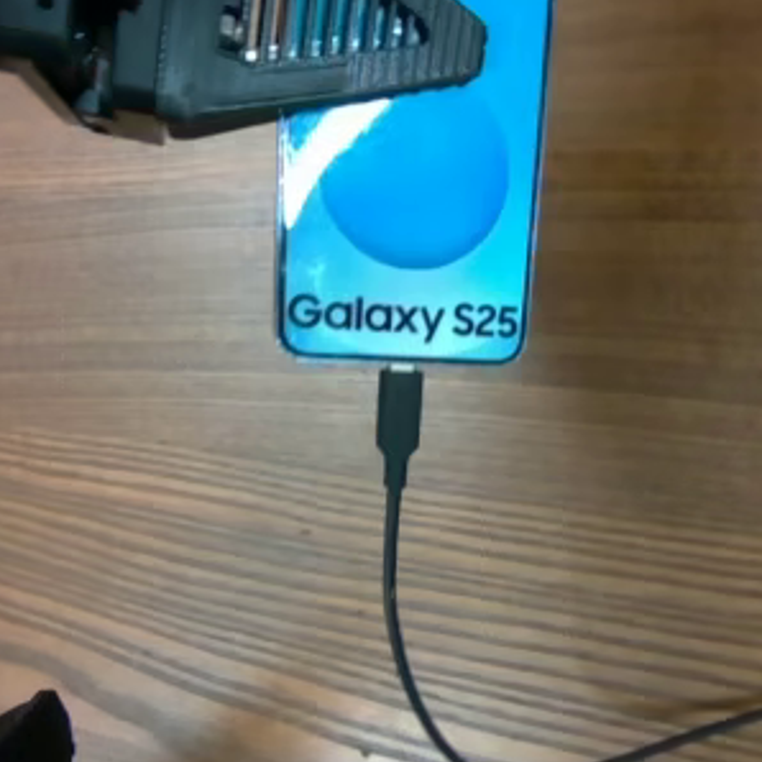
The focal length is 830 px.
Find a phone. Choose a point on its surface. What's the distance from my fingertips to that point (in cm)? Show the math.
Where the fingertips would meet: at (470, 747), depth ≈ 9.5 cm
Phone: at (410, 167), depth ≈ 21.3 cm
Forward = object depth - fingertip depth = 21.3 - 9.5 = 11.8 cm
Right of the fingertips ≈ -1.6 cm
Down from the fingertips ≈ -10.6 cm
Straight-line distance = √(forward² + right² + down²) = √(11.8² + (-1.6)² + (-10.6)²) = 15.9 cm
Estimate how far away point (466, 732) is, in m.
0.34
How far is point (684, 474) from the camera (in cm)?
30.6
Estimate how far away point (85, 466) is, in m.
0.41
